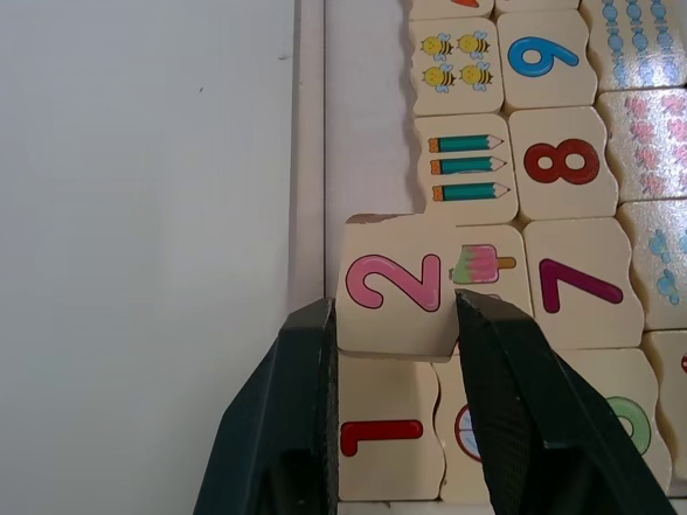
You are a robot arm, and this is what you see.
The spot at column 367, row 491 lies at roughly 0.118 metres from the camera.
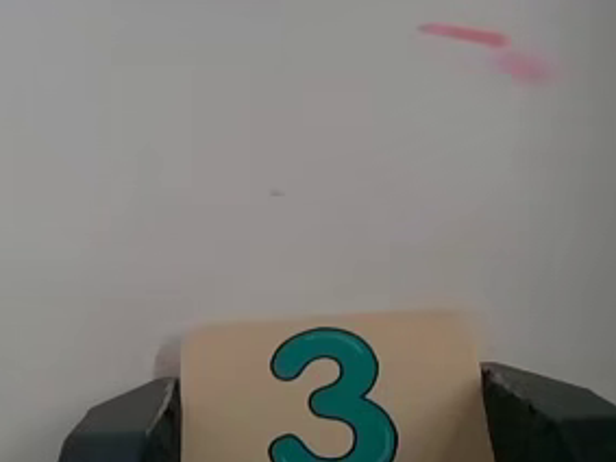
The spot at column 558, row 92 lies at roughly 0.137 metres from the camera.
